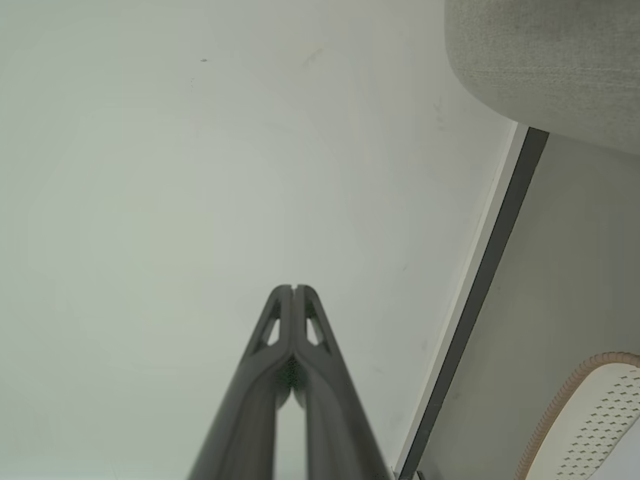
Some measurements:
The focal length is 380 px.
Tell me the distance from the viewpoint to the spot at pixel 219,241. ~68.4 cm
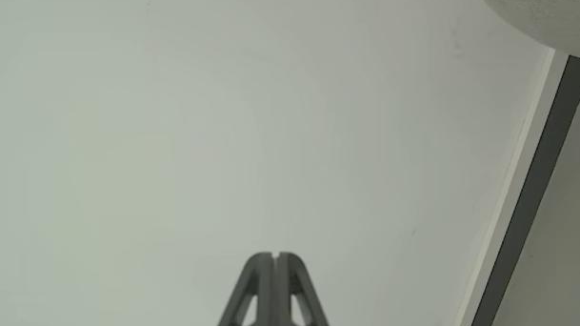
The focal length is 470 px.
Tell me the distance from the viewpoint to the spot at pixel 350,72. ~65.0 cm
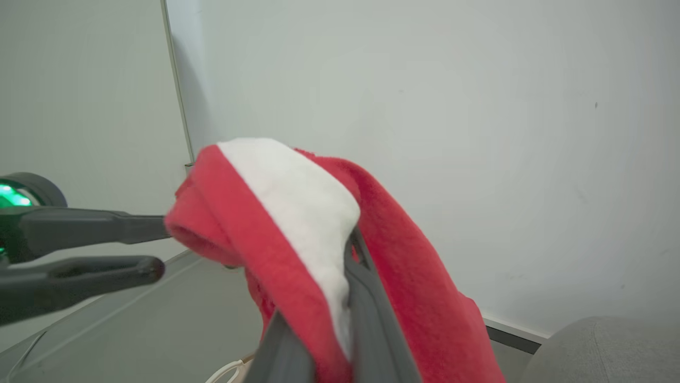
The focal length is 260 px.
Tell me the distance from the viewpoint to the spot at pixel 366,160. ~68.0 cm
